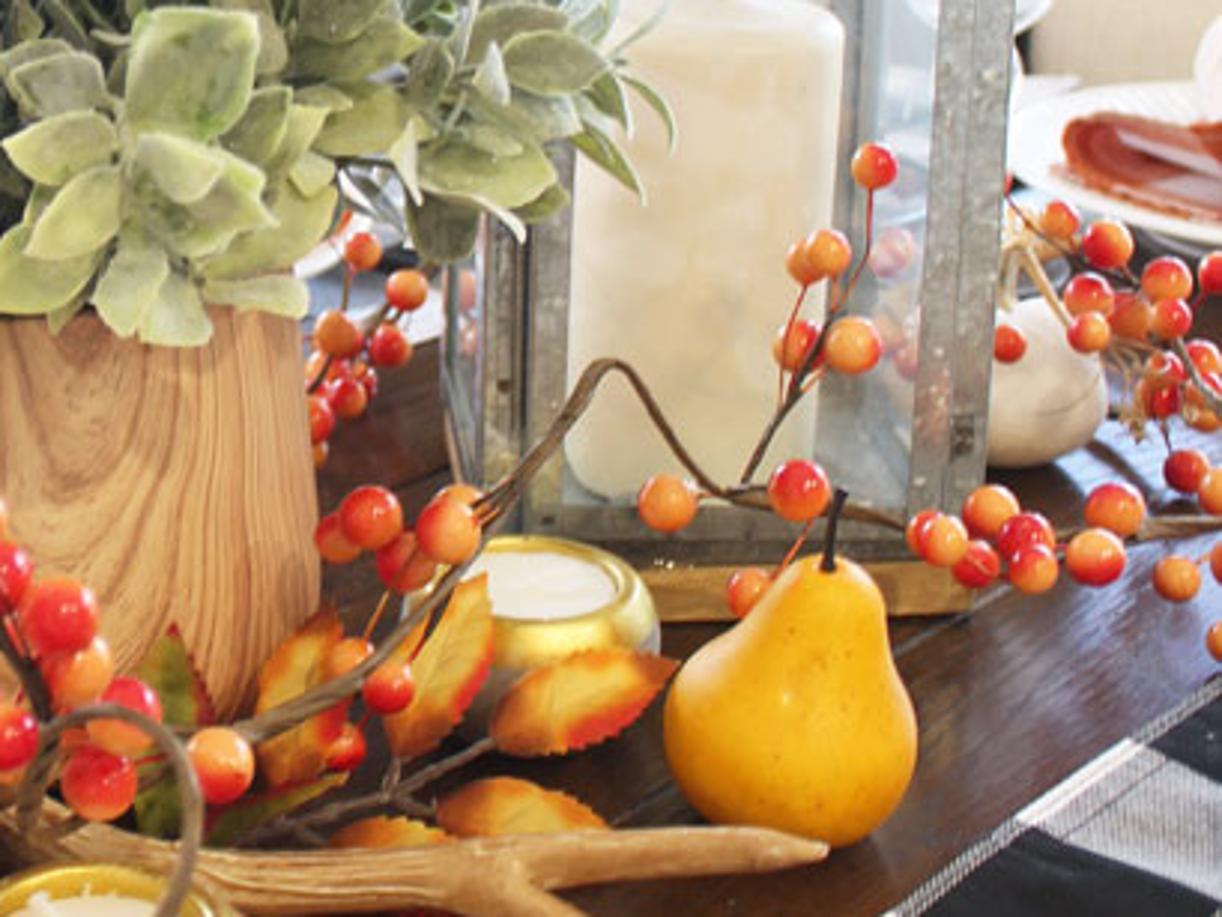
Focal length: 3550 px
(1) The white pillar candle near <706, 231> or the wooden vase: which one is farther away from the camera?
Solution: The white pillar candle.
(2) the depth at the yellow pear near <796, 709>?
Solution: About 889 millimetres.
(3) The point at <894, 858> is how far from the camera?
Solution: About 900 millimetres.
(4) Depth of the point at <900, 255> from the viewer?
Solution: About 1052 millimetres.
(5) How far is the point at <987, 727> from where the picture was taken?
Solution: About 970 millimetres.
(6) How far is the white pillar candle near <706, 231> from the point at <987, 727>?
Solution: About 162 millimetres.
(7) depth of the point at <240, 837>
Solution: About 877 millimetres.
